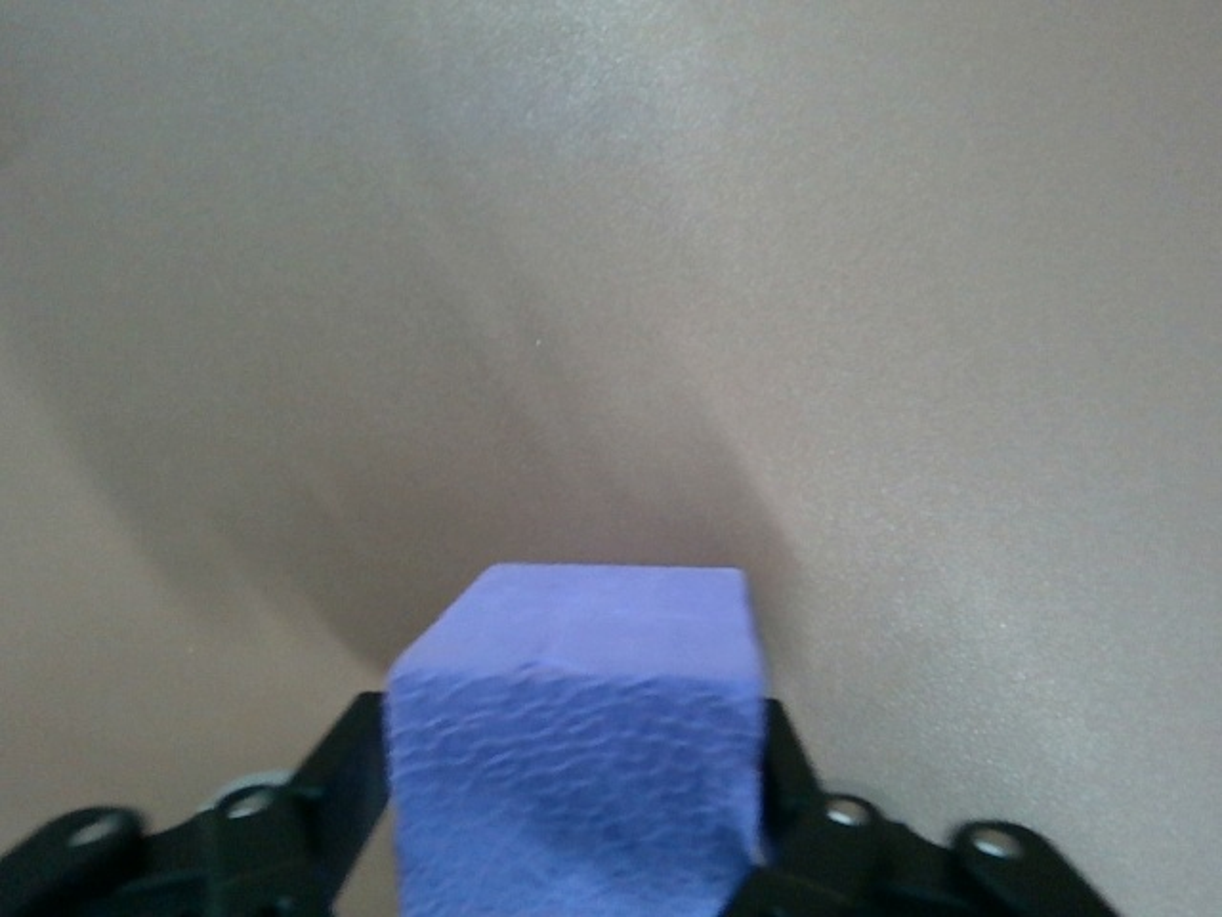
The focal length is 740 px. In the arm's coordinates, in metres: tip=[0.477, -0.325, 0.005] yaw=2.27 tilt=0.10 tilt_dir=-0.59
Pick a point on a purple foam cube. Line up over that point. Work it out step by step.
Purple foam cube: pixel (575, 734)
Going straight down, the gripper lands at: (570, 746)
Offset right in the image ~ 0.010 m
Offset up in the image ~ 0.027 m
Image right, in the arm's axes = (cos(yaw), sin(yaw)) = (cos(2.27), sin(2.27)) = (-0.644, 0.765)
Image up, in the arm's axes = (-sin(yaw), cos(yaw)) = (-0.765, -0.644)
Move = offset right * image right + offset up * image up = 0.010 * (-0.644, 0.765) + 0.027 * (-0.765, -0.644) = (-0.027, -0.010) m
Goal = tip + move = (0.477, -0.325) + (-0.027, -0.010) = (0.450, -0.335) m
Distance to move = sqrt((-0.027)**2 + (-0.010)**2) = 0.029 m
Lined up before the move (within 0.02 m)? 0.029 >= 0.02, so no
